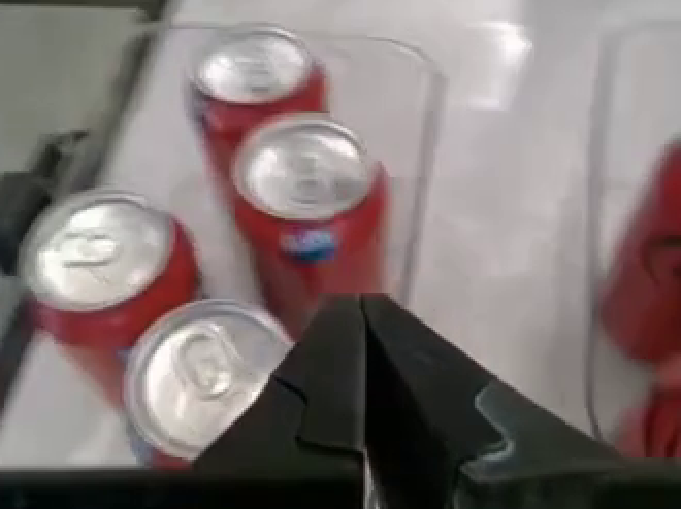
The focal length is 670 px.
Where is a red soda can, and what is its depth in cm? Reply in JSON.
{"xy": [106, 270], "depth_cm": 24.5}
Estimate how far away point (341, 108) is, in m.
0.458
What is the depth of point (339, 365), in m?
0.079
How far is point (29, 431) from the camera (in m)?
0.339
